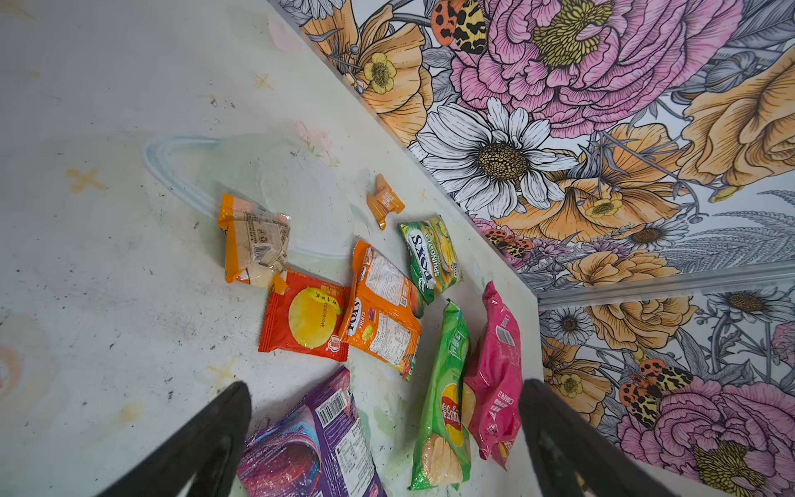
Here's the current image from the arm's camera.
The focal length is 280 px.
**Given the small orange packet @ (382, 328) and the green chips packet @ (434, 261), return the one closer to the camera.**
the small orange packet

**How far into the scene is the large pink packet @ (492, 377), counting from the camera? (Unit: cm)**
42.9 centimeters

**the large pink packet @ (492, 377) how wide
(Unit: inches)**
3.7 inches

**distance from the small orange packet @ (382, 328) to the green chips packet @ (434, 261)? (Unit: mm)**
173 millimeters

